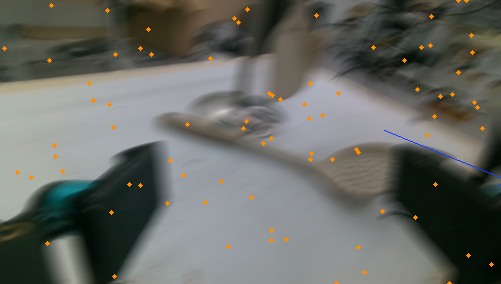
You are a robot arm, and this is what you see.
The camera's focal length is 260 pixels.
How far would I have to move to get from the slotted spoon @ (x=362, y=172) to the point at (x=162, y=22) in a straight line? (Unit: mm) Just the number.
2281
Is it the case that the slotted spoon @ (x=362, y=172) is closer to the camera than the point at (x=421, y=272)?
nope
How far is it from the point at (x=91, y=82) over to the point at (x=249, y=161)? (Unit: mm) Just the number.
299
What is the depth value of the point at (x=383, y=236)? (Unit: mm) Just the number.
278
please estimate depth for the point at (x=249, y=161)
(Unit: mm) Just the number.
336
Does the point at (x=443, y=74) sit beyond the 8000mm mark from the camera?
nope
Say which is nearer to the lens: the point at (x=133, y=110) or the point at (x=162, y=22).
point at (x=133, y=110)
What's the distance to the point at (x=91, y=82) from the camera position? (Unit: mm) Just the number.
417
